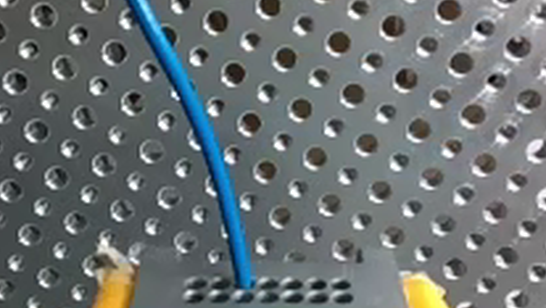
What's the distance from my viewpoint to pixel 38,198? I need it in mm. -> Estimated at 313 millimetres.
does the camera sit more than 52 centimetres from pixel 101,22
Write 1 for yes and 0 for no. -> 0
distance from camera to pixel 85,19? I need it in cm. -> The camera is 28.9 centimetres from pixel 85,19.
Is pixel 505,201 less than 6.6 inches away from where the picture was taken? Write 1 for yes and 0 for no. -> 0
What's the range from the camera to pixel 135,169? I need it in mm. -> Maybe 307 millimetres.
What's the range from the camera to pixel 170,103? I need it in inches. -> That's 11.7 inches.
